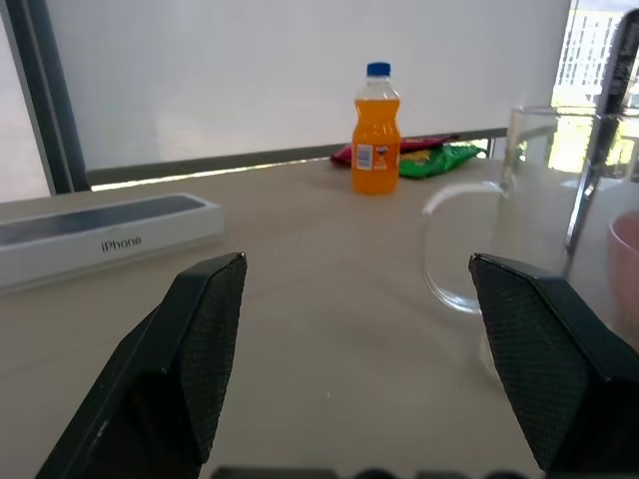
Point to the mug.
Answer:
[534, 200]

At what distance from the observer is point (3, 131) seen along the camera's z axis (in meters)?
0.606

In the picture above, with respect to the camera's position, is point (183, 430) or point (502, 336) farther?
point (502, 336)

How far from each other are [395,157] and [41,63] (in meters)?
0.559

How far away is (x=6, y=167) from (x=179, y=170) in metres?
0.265

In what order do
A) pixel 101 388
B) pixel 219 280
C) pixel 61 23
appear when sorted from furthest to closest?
pixel 61 23 > pixel 219 280 > pixel 101 388

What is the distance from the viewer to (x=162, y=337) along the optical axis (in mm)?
63

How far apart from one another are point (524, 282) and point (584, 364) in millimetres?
19

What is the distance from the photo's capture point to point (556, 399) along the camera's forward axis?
67 millimetres

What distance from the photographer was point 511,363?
0.080 metres

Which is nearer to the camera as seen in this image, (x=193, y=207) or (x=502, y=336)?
(x=502, y=336)

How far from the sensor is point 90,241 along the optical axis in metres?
0.298

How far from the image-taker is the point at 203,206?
366 millimetres

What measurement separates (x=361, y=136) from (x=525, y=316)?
0.450m

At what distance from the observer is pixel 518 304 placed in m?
0.078

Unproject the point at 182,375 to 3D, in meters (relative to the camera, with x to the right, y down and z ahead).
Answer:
(-0.021, 0.021, 0.061)

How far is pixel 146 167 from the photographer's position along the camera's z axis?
710mm

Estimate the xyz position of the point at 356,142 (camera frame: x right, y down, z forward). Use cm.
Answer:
(4.8, -12.7, 50.7)
